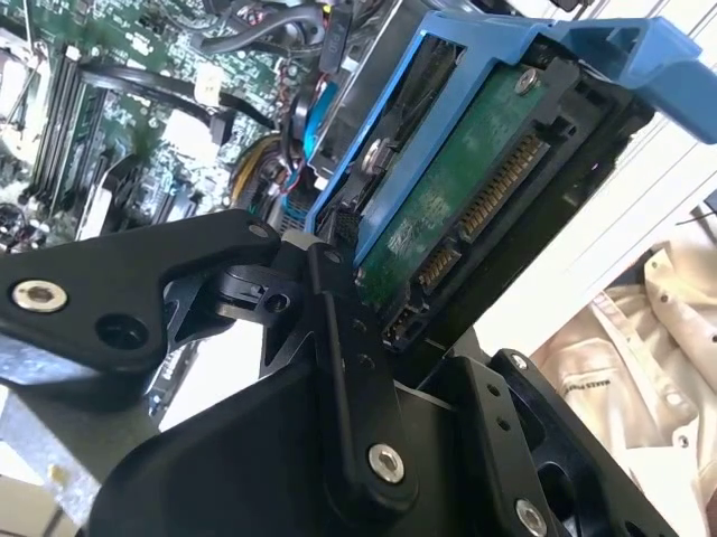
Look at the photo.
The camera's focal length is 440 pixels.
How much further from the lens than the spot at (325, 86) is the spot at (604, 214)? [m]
0.164 m
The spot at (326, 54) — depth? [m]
0.164 m
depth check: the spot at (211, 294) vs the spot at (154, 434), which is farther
the spot at (211, 294)
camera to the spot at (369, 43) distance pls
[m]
0.248 m
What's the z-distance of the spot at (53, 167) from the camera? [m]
0.384 m
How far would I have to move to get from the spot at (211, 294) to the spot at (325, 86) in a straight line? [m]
0.214 m
